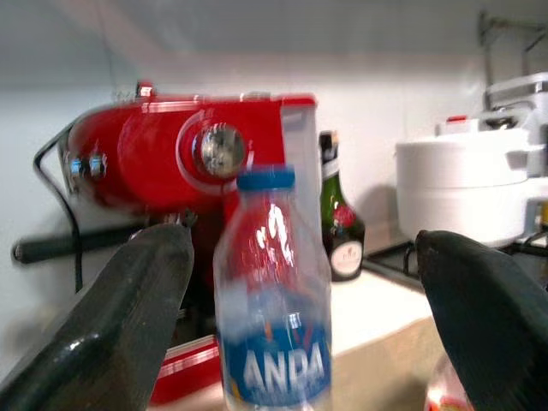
Query: Find the distance between the red coffee machine at (188,162) and the camera. A rough figure will do.
Result: about 31 cm
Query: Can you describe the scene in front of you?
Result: I'm looking at a kitchen counter, with a clear plastic bottle standing between my dark gripper fingers. Behind it are a large red appliance and a dark green glass bottle, and a white pot sits on a stove to the right. The wall at the back is pale and plain.
Query: Depth reading at point (408,117)? A rough figure will do.
Result: about 77 cm
Query: Which one's further back, point (127,116) or point (437,187)?
Result: point (437,187)
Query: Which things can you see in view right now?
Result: I can see a clear plastic bottle, a red appliance, a green glass bottle, a white pot on a stove and my two gripper fingers.
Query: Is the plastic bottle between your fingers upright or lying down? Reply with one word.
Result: Upright
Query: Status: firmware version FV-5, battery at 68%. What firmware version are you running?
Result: I'm running firmware version FV-5.
